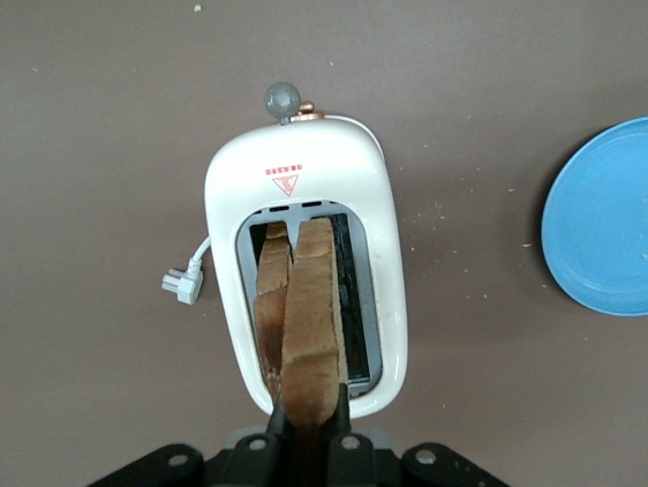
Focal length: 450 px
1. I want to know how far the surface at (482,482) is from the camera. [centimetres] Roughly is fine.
10 centimetres
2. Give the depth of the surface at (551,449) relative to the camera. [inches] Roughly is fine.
20 inches
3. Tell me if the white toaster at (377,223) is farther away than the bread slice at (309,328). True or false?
True
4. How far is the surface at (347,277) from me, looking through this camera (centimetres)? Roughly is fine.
32 centimetres
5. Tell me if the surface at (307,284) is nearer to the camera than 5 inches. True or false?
False
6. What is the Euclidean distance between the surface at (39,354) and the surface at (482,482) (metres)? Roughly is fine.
0.56 metres
